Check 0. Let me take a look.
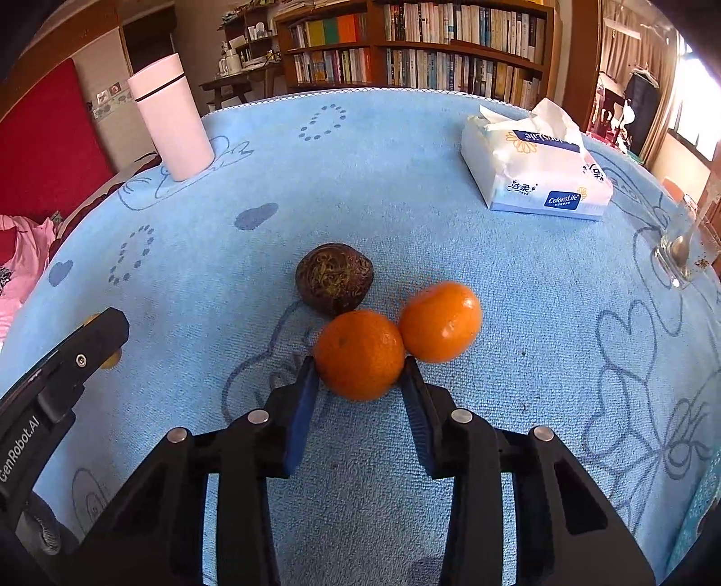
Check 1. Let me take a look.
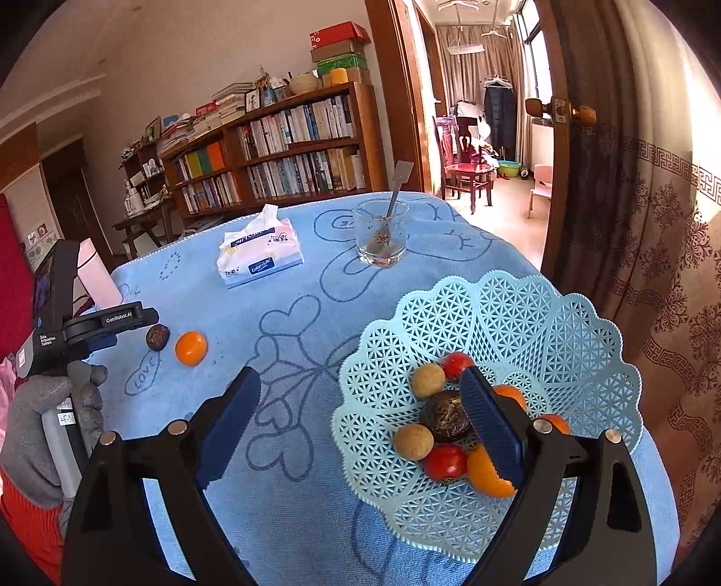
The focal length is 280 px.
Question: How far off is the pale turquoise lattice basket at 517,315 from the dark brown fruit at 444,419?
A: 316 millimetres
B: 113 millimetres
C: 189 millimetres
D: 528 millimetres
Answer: B: 113 millimetres

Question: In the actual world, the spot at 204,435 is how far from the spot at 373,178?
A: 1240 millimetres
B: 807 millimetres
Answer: A: 1240 millimetres

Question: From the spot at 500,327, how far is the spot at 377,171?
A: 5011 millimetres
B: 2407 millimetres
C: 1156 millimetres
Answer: C: 1156 millimetres

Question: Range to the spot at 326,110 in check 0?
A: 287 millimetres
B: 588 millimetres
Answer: A: 287 millimetres

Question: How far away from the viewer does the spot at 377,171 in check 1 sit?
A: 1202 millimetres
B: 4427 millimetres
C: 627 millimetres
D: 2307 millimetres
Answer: A: 1202 millimetres

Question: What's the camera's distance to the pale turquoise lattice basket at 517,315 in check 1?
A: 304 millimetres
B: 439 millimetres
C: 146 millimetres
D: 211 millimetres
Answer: D: 211 millimetres

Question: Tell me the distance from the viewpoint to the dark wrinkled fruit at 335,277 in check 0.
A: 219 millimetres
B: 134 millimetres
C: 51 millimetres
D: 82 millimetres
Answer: B: 134 millimetres

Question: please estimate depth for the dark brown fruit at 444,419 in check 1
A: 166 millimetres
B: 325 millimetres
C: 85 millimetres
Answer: A: 166 millimetres

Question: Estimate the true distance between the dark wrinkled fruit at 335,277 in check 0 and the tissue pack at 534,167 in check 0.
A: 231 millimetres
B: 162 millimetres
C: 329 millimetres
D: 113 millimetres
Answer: B: 162 millimetres

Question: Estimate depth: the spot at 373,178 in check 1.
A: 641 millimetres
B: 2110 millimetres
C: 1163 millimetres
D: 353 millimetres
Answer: C: 1163 millimetres

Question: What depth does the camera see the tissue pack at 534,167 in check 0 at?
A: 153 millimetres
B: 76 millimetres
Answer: A: 153 millimetres

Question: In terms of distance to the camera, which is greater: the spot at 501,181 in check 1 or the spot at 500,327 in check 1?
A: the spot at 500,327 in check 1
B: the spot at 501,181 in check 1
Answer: B: the spot at 501,181 in check 1

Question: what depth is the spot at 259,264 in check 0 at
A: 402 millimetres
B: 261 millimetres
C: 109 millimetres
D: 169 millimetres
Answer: D: 169 millimetres

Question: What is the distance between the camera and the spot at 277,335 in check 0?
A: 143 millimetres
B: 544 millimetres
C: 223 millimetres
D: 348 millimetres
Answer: A: 143 millimetres

